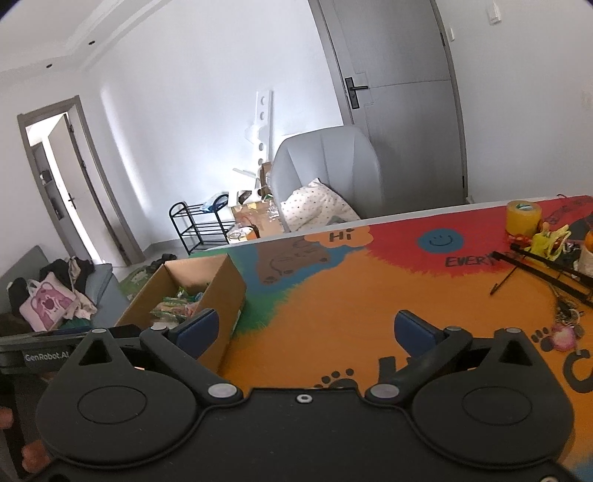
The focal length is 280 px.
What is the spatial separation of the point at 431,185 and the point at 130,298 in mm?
2721

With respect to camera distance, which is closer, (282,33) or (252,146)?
(282,33)

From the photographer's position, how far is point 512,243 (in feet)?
1.294

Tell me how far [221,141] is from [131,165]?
117.0 cm

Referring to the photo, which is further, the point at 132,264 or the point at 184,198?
the point at 132,264

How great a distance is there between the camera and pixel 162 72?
184.2cm

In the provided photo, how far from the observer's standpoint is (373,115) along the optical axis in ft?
5.869

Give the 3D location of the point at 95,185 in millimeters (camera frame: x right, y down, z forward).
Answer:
(-2243, -628, 2290)

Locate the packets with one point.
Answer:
(174, 303)

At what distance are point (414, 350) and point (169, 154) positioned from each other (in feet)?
8.726

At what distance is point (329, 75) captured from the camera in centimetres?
169.4

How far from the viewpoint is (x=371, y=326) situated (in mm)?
375

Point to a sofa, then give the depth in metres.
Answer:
[109, 298], 1.449 metres

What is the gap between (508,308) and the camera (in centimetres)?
31.1

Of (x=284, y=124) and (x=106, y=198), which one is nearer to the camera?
(x=284, y=124)

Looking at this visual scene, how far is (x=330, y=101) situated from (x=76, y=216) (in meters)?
3.251

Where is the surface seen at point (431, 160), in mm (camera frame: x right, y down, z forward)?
(951, -630, 1864)

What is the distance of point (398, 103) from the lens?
5.582 ft

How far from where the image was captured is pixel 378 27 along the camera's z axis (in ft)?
4.683
